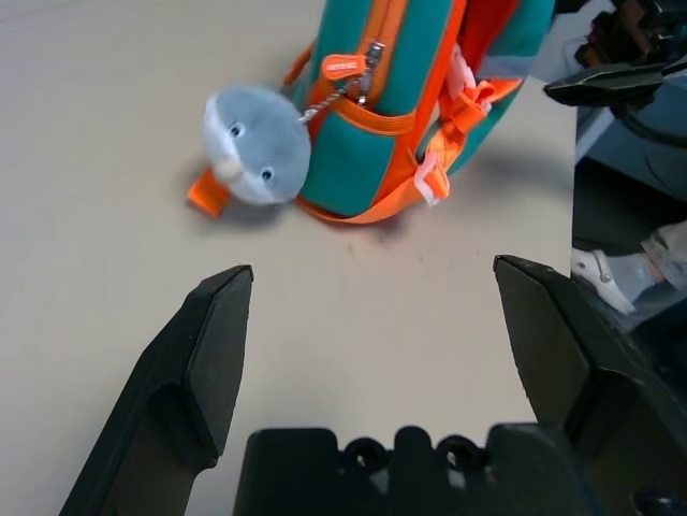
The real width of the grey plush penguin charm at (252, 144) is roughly 7 cm.
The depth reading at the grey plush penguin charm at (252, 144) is 27 cm.
